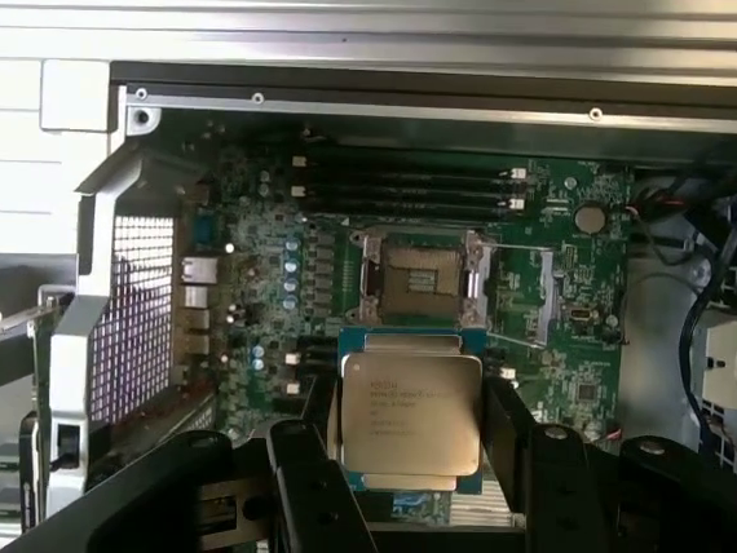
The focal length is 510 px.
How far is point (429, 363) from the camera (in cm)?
13.6
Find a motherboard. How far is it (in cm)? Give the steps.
Pixel: (313, 237)
Opposite edges: (182, 279), (621, 299)
Span in the image = sqrt((621 - 182)^2 + (299 - 279)^2) = 439 px
Actual span ≈ 30.3 cm
Depth = focal length * actual span / span in the image = 510 * 30.3 / 439 = 35.2 cm
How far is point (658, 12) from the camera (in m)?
0.366
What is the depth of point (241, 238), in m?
0.367
